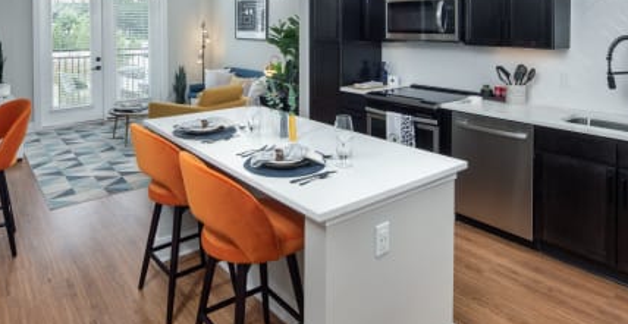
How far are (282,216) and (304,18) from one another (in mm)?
3543

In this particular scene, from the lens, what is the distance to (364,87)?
4.92 m

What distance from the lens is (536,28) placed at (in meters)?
3.60

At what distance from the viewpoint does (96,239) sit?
377cm

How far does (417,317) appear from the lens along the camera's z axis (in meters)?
2.25

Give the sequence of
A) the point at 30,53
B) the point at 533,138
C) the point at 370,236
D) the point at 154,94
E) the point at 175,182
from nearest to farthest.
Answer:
the point at 370,236, the point at 175,182, the point at 533,138, the point at 30,53, the point at 154,94

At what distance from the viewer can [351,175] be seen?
2159mm

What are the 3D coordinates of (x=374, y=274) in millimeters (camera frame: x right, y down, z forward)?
(233, 433, 2021)

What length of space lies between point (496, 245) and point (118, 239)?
2.68m

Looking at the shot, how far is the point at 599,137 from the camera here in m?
3.03

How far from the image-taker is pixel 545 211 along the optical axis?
343 centimetres

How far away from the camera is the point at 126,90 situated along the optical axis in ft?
28.1

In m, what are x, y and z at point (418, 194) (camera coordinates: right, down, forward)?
(0.43, 0.13, 2.15)

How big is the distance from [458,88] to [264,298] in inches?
109

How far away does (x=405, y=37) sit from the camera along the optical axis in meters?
4.57

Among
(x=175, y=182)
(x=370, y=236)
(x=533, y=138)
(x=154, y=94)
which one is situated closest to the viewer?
(x=370, y=236)

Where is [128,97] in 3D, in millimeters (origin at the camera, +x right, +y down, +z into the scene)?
(-3043, -1058, 8579)

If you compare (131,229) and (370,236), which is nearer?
(370,236)

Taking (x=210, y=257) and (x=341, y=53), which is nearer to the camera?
(x=210, y=257)

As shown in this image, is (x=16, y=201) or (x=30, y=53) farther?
(x=30, y=53)

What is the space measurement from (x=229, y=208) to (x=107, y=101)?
719 cm

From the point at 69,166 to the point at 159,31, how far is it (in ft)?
12.0

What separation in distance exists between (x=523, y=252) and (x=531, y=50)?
152 centimetres
